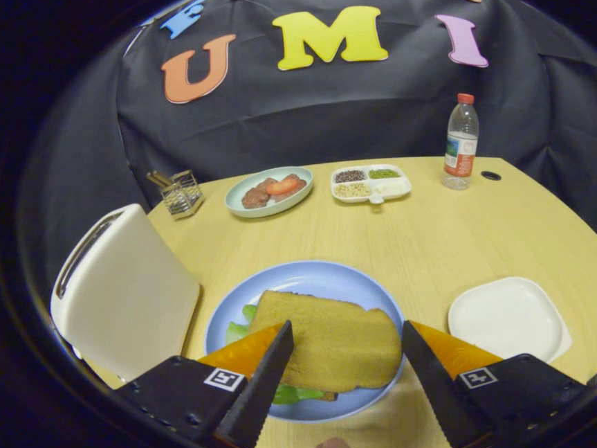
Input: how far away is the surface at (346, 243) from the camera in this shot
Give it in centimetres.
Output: 32.3 centimeters
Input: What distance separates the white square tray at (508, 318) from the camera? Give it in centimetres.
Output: 13.4 centimeters
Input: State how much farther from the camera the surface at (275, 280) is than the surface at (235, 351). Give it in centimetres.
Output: 15.8 centimeters
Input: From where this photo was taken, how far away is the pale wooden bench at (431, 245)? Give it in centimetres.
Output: 27.7 centimeters
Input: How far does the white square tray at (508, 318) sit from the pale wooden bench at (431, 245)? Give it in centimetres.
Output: 16.7 centimeters
